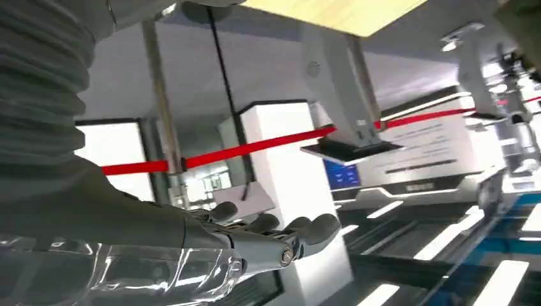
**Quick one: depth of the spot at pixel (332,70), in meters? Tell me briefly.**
The spot at pixel (332,70) has a depth from the camera of 1.405 m.

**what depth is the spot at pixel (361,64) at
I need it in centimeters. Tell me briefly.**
In camera coordinates, the spot at pixel (361,64) has a depth of 197.9 cm.

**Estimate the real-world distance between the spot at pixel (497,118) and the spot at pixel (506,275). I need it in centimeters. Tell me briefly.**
The distance from the spot at pixel (497,118) to the spot at pixel (506,275) is 150.8 cm.

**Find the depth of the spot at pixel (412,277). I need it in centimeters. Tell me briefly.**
The spot at pixel (412,277) sits 304.3 cm from the camera.

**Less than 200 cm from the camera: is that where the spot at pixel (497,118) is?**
No.

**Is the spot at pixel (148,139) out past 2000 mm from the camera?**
Yes.

